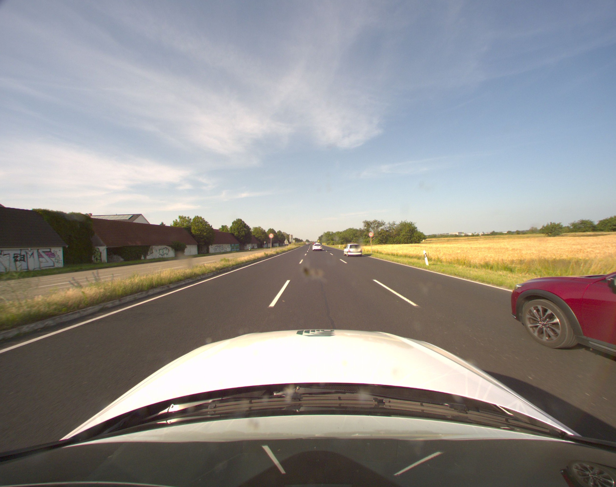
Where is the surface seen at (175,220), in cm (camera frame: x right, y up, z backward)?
(-3434, 532, -5776)

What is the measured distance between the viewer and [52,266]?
2526 cm

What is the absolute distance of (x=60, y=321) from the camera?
4672 mm

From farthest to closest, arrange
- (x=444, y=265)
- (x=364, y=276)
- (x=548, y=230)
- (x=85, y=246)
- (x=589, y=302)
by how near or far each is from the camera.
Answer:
(x=548, y=230), (x=85, y=246), (x=444, y=265), (x=364, y=276), (x=589, y=302)

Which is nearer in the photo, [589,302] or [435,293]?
[589,302]

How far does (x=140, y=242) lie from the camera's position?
3820 centimetres

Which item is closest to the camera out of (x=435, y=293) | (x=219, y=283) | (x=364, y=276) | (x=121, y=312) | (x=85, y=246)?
(x=121, y=312)

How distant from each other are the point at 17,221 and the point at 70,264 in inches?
273

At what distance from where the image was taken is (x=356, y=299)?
6.26 meters

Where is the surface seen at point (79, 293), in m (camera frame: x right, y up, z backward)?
(-5.70, -1.25, -5.64)

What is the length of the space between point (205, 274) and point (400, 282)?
28.4 ft

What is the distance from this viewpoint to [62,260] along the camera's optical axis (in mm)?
26303

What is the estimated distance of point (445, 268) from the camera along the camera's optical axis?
11.9 meters

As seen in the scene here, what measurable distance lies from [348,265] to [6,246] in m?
31.3

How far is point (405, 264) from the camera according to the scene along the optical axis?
50.3 ft

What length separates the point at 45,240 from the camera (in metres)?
24.8

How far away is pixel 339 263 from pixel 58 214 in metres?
35.8

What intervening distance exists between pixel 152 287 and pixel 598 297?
32.8ft

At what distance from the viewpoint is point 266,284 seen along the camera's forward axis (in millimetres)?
8650

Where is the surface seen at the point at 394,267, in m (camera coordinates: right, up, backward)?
(4.88, -1.51, -13.66)

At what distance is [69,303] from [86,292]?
0.62 meters

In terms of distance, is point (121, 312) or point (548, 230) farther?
point (548, 230)

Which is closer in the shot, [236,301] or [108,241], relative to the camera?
[236,301]
